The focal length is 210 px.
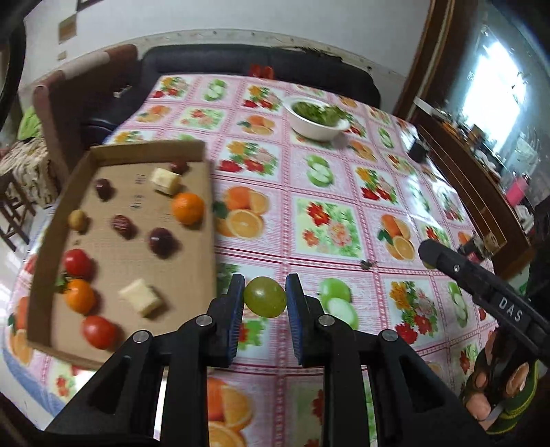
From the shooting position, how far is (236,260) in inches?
8.99

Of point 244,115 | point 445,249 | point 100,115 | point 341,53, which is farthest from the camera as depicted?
point 341,53

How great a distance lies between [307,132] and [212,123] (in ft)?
0.643

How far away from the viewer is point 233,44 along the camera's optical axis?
111.7 centimetres

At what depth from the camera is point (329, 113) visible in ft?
1.280

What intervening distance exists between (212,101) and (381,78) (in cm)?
169.1

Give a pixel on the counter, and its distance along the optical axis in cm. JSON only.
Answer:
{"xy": [330, 193], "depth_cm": 32.6}

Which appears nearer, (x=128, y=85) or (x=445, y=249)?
(x=445, y=249)

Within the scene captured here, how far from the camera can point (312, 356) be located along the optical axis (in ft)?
0.216

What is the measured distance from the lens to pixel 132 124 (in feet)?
1.179

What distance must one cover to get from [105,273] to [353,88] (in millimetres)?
1717

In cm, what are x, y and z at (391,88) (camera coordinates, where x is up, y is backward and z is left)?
(119.6, -131.9, -111.3)

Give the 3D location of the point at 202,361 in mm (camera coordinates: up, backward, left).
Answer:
(-48, -62, 22)

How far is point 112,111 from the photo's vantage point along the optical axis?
3.005ft

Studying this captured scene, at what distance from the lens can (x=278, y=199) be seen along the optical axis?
0.298 m

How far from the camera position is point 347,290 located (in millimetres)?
226

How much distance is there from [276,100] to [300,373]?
0.556 m

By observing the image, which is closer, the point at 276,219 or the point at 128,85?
the point at 276,219

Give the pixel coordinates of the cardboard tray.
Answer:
[52, 237]
